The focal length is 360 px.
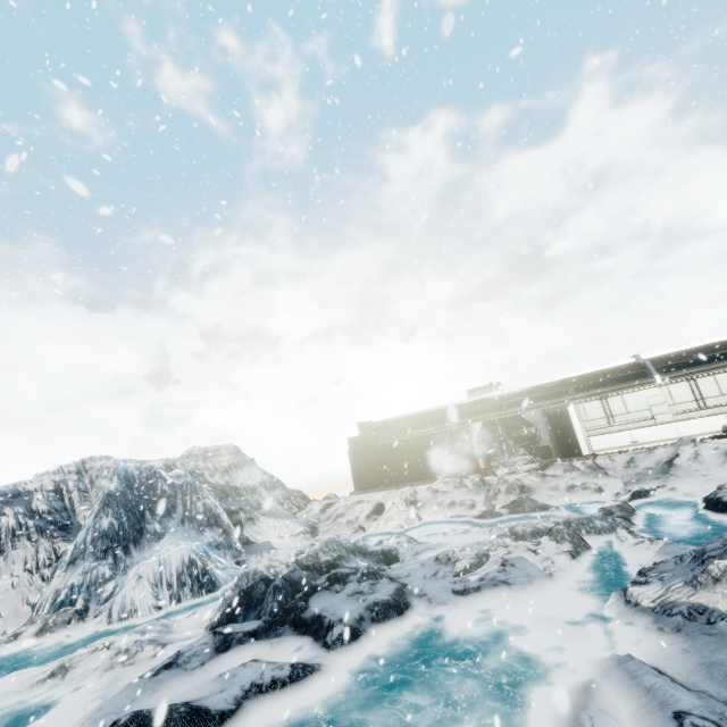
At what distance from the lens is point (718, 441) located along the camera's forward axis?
622 inches

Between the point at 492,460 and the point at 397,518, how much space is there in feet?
46.3

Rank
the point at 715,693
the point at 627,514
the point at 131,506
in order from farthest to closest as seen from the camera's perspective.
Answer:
the point at 131,506, the point at 627,514, the point at 715,693

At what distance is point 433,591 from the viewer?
792cm

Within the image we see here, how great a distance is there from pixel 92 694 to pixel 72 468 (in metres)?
16.3

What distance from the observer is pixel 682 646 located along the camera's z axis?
4.70m

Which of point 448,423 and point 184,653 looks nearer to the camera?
point 184,653

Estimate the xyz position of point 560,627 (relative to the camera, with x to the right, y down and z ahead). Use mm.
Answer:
(3156, 4229, 5820)

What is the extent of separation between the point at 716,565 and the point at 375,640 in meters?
5.54

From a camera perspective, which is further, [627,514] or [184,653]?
[627,514]

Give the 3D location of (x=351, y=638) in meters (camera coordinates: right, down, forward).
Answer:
(-0.21, 4.93, 6.51)

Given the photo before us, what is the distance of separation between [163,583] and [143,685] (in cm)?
558

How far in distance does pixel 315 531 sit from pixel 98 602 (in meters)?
8.64

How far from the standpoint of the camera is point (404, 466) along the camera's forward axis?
2320 cm

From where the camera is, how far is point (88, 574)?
12633mm

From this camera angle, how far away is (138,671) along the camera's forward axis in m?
7.00

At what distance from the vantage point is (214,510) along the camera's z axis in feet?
55.9

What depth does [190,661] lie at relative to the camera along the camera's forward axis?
679 cm

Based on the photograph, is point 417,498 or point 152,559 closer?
point 152,559

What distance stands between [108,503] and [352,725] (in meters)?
15.2

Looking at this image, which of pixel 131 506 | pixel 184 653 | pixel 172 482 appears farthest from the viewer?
pixel 172 482

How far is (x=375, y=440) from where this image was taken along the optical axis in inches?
988

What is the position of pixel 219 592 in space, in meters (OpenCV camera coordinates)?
(-4.50, 7.17, 11.38)
